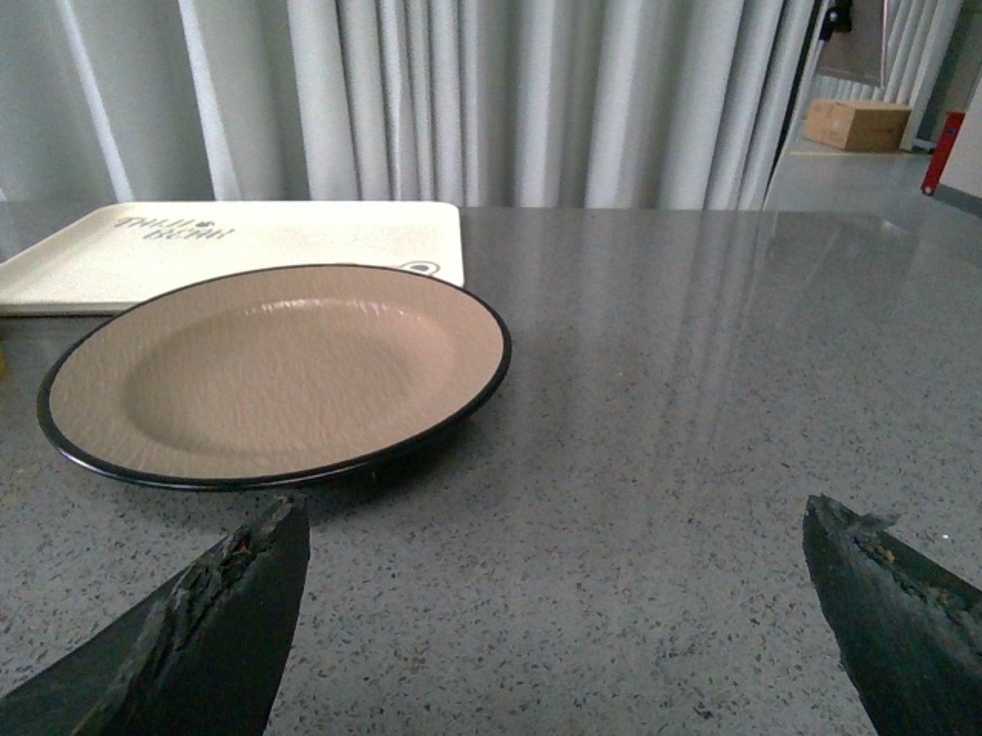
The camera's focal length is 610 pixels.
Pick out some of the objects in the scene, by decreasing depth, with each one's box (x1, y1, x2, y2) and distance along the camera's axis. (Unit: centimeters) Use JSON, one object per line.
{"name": "white curtain", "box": [0, 0, 810, 209], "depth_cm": 67.4}
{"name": "cream rectangular board", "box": [0, 201, 463, 314], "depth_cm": 54.7}
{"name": "brown oval plate", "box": [38, 265, 511, 489], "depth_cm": 34.2}

